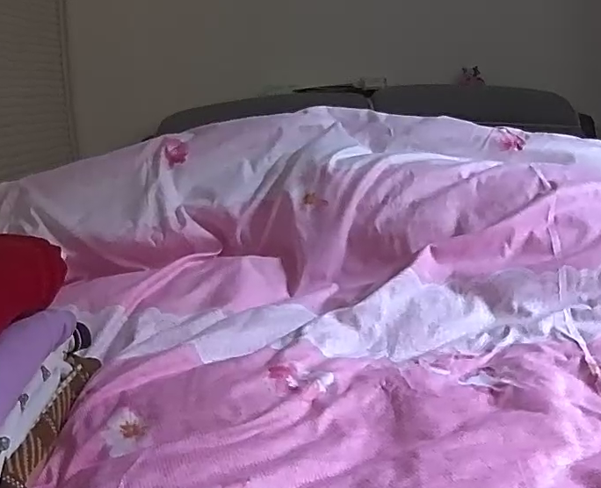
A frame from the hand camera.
### Work out how far the spot at pixel 50,195 is from the camera's viewpoint.
882 mm

### dist the spot at pixel 264,402 to the spot at pixel 498,374?
247 mm

### what depth is the spot at pixel 401,237 at
754 mm

